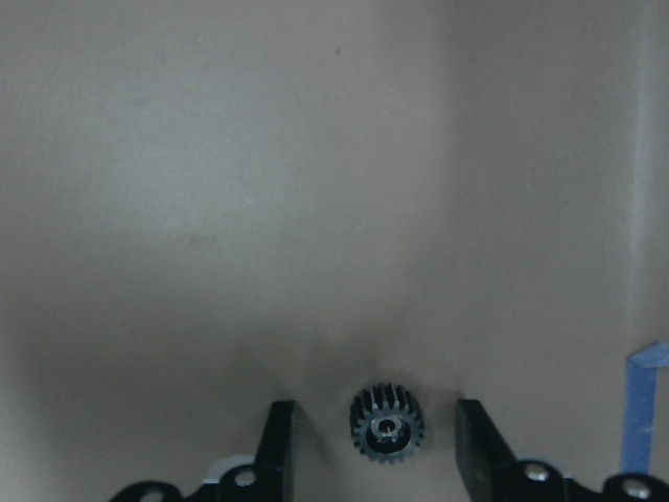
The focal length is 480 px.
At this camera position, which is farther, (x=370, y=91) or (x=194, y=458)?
(x=194, y=458)

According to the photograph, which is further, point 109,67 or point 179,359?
point 179,359

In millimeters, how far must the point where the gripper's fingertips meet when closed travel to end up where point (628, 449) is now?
85

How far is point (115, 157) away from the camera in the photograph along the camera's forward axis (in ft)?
0.426

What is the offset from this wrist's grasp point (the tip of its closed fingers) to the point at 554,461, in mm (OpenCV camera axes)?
(60, 12, 1)

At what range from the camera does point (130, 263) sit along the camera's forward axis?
0.138 meters

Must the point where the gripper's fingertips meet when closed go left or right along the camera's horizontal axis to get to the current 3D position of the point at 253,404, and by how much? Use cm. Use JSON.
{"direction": "left", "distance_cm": 3.9}

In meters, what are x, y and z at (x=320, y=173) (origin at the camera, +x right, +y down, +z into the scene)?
(-0.005, -0.022, 0.133)

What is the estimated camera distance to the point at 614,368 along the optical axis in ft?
0.499

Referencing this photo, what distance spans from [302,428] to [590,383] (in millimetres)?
92

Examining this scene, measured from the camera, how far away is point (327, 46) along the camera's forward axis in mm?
124

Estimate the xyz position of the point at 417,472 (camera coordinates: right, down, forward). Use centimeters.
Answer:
(2.7, 7.2, 16.0)

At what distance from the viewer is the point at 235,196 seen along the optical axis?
0.439 ft

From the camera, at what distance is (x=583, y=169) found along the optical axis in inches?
5.31

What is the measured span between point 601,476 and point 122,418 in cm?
15.8

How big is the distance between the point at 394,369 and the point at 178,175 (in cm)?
8.5

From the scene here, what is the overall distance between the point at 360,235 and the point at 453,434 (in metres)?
0.073

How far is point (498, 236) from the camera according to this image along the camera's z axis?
13.9 cm

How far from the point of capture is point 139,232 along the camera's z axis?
13.6cm

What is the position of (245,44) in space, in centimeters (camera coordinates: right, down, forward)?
(-2.3, -5.3, 12.3)

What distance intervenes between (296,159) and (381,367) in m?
0.068

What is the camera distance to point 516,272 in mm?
142

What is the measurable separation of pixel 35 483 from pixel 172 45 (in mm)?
144
